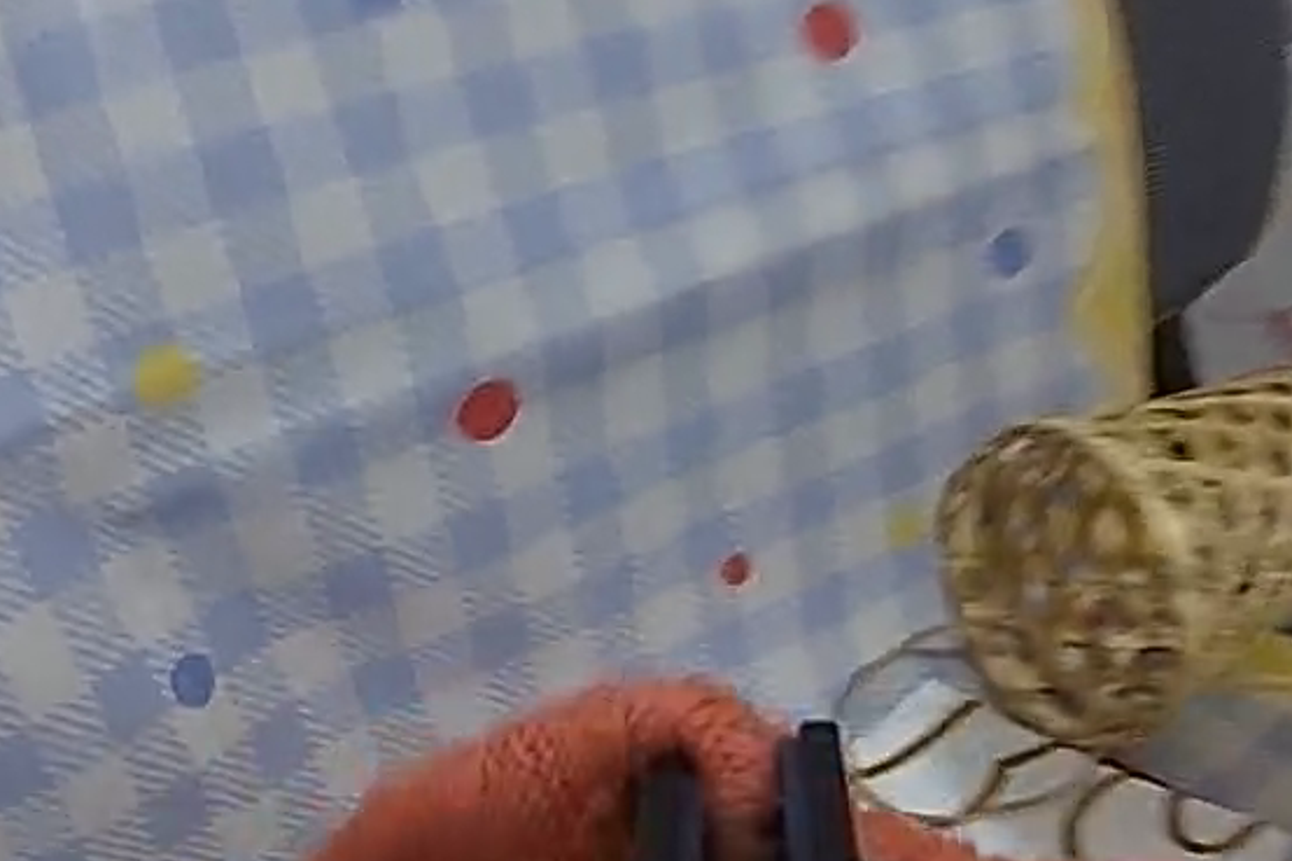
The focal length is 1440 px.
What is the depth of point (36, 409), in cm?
25.5
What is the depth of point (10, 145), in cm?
24.4
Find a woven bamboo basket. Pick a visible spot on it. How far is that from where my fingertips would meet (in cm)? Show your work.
Where the fingertips would meet: pixel (729, 821), depth ≈ 13.1 cm
Woven bamboo basket: pixel (1118, 561), depth ≈ 35.3 cm
Ahead = object depth − fingertip depth = 35.3 − 13.1 = 22.2 cm
Right of the fingertips ≈ 9.8 cm
Down from the fingertips ≈ -0.6 cm
Straight-line distance = √(ahead² + right² + down²) = √(22.2² + 9.8² + (-0.6)²) = 24.3 cm
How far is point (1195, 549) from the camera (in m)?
0.346
